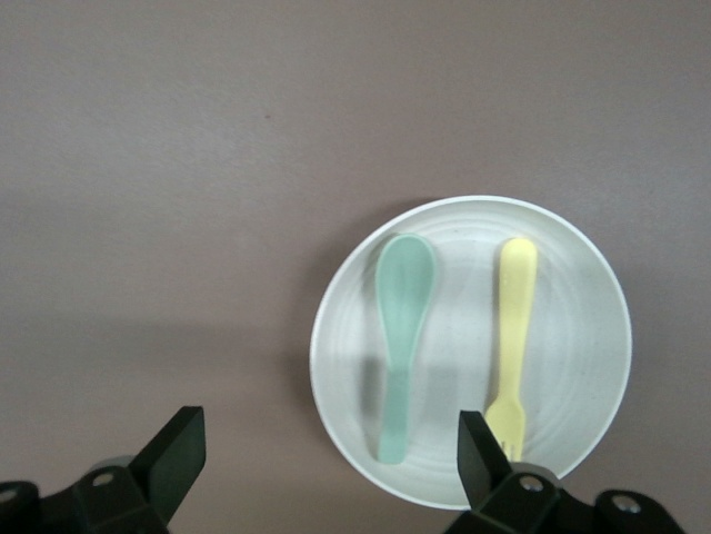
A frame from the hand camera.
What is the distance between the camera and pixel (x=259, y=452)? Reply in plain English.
11.5 inches from the camera.
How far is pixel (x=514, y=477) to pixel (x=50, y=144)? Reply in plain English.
I'd say 11.9 inches.
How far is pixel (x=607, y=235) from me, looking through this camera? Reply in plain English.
Somewhere near 11.2 inches.
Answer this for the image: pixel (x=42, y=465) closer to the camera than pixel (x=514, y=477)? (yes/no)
no
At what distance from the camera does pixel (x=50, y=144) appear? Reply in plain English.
Depth: 10.2 inches.
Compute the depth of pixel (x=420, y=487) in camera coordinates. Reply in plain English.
Its depth is about 11.1 inches.
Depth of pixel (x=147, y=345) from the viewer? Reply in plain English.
Estimated at 11.0 inches.
